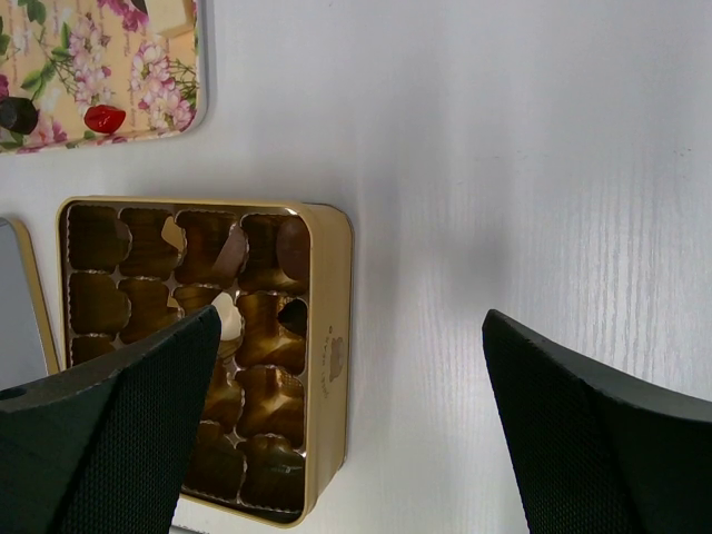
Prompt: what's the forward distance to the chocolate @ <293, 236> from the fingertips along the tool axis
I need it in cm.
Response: 10

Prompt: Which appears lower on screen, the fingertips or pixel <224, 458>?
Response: pixel <224, 458>

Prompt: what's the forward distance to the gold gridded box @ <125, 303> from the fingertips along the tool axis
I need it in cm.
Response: 8

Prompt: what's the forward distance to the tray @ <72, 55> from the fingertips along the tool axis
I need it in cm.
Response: 24

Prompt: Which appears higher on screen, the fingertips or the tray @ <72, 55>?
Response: the tray @ <72, 55>

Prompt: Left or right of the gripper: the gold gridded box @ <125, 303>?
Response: left

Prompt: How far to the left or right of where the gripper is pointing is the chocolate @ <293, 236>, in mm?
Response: left 35

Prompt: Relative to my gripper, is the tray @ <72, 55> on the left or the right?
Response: left

